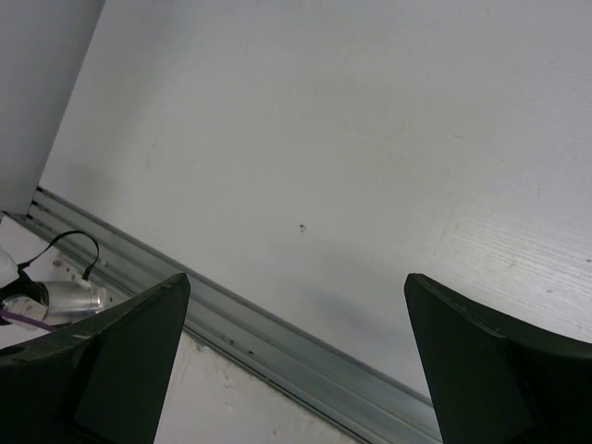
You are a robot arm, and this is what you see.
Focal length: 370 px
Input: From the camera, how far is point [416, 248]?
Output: It's about 400 mm away.
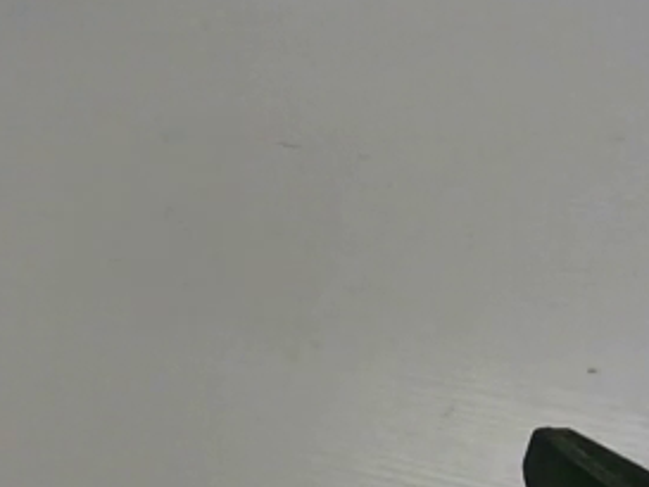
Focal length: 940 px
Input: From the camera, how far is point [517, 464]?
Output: It's about 401 mm away.
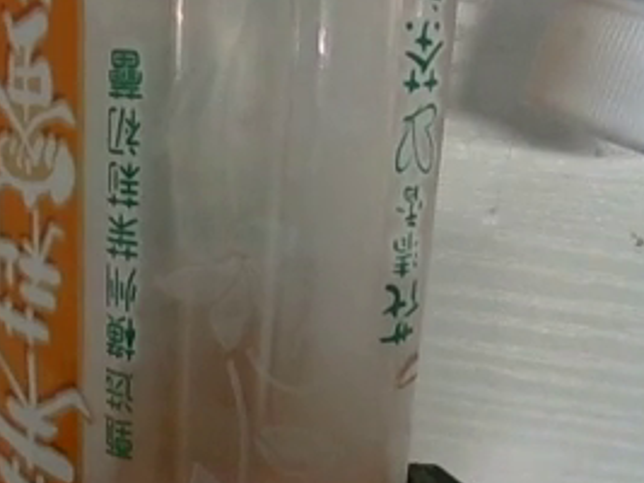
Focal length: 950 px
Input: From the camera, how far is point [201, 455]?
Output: It's about 100 mm away.
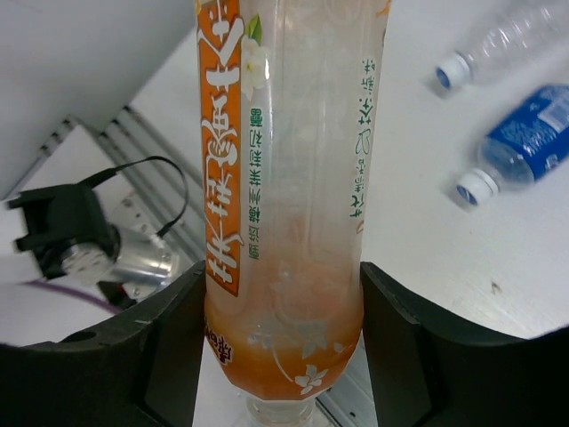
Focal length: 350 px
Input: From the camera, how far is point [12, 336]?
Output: It's about 507 mm away.
